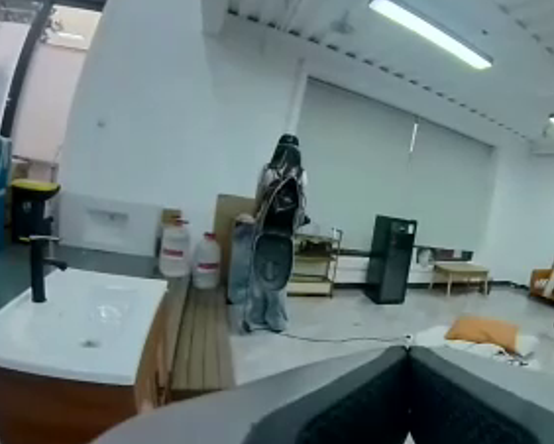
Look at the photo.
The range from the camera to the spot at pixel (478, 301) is 11.3 ft.
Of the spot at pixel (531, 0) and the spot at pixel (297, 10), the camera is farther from the spot at pixel (297, 10).
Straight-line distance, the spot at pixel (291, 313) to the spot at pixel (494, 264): 12.6 ft.
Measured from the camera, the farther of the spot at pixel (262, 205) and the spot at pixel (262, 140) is the spot at pixel (262, 140).
